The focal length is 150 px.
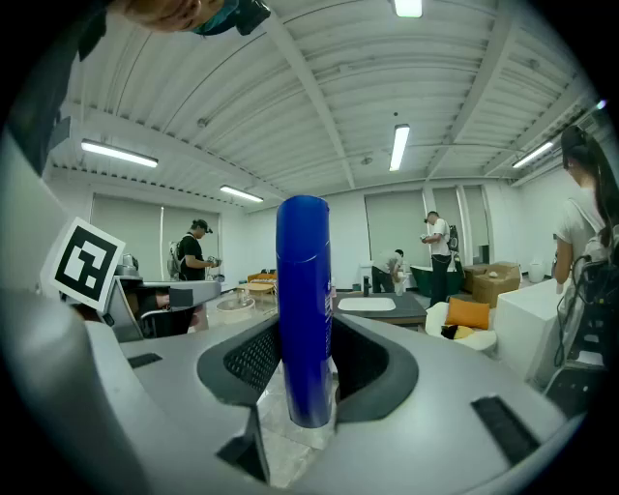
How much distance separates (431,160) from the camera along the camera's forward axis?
2.172m

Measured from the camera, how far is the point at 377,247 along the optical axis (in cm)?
328.3

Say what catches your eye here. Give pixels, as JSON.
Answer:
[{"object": "upright blue bottle", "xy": [302, 291]}]

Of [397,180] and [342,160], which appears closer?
[342,160]

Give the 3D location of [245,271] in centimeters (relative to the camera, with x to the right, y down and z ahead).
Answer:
(-215.1, 86.7, 456.6)

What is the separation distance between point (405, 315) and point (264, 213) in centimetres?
454.3

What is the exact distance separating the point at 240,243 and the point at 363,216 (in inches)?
148.20

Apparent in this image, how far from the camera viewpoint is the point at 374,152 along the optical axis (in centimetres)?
215.2

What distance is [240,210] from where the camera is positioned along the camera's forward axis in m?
4.473

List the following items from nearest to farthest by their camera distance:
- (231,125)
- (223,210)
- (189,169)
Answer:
1. (231,125)
2. (189,169)
3. (223,210)

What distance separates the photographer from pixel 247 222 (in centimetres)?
477.3

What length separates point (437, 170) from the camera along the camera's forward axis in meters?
2.455

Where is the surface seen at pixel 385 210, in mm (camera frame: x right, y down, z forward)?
(1818, -841, 3231)

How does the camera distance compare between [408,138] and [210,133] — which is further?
[408,138]

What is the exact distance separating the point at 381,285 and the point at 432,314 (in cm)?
124.1

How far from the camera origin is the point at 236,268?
167.71 inches

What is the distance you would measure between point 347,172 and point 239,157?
1951 mm

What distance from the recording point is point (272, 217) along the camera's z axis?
4409mm
